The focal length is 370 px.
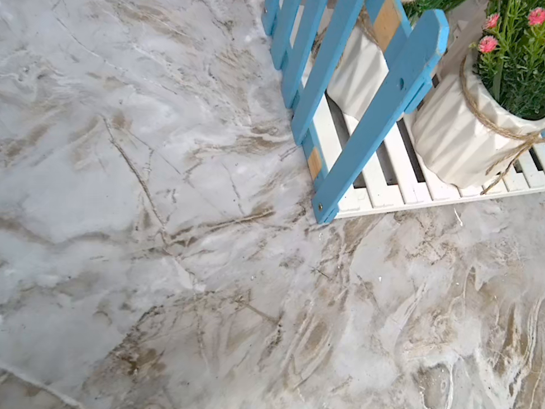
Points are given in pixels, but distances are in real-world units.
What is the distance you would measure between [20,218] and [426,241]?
11.63 inches

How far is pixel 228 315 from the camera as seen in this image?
0.254 meters

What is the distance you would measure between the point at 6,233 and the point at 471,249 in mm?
348

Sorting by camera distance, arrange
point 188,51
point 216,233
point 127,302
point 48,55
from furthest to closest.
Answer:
point 188,51 > point 48,55 > point 216,233 > point 127,302

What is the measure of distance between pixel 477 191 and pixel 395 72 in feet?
0.642

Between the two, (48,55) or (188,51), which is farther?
(188,51)

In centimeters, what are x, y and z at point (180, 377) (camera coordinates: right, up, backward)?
(-5.5, -10.1, -23.2)

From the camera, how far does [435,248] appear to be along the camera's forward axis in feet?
1.027

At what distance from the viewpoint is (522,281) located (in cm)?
31.7

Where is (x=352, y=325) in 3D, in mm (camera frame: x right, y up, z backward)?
(60, -85, -267)

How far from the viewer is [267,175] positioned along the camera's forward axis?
12.22 inches

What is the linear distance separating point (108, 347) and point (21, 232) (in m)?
0.086

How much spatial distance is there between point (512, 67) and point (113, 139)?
27.6 cm

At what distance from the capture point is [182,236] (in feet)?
0.897

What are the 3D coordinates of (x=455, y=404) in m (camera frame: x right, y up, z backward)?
(0.139, -0.143, -0.254)

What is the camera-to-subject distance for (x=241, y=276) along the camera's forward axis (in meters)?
0.268

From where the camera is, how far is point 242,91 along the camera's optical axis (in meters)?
0.343

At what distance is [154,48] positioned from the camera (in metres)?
0.342

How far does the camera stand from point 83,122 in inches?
11.76

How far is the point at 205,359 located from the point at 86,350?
0.067 m

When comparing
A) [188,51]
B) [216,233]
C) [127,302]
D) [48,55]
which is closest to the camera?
[127,302]

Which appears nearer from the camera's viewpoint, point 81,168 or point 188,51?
point 81,168

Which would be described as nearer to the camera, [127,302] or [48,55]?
[127,302]
